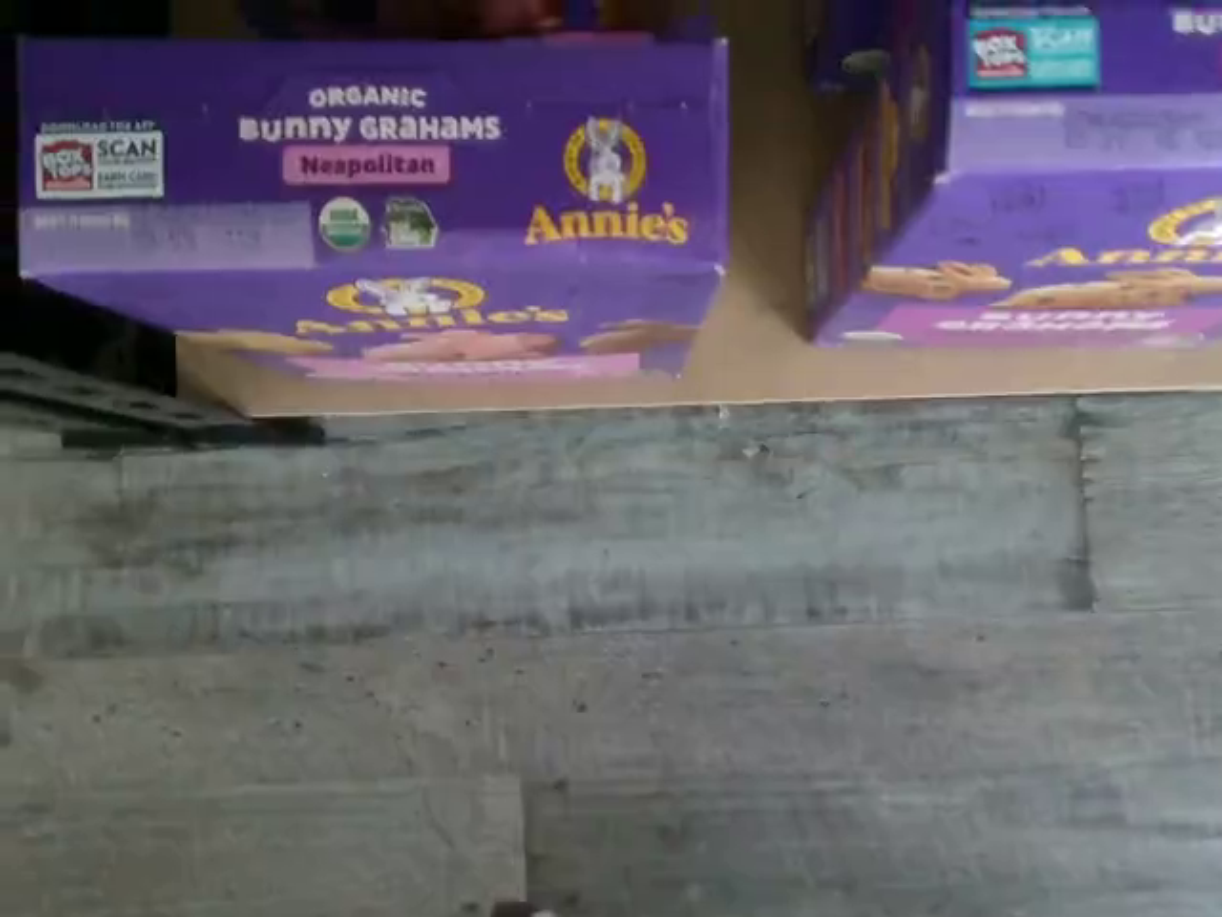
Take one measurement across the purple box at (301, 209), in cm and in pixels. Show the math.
True size ≈ 13.5 cm
Opposite edges: (21, 209), (726, 209)
Size in the image = 726 - 21 = 705 px
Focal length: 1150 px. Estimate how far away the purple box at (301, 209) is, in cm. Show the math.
Distance = focal length · true size / size in the image = 1150 · 13.5 / 705 = 22.0 cm
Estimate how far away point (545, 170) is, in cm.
22.0
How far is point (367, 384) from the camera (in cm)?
41.3
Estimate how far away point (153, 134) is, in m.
0.221
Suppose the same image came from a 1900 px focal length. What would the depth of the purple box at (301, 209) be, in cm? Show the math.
Distance = focal length · true size / size in the image = 1900 · 13.5 / 705 = 36.4 cm
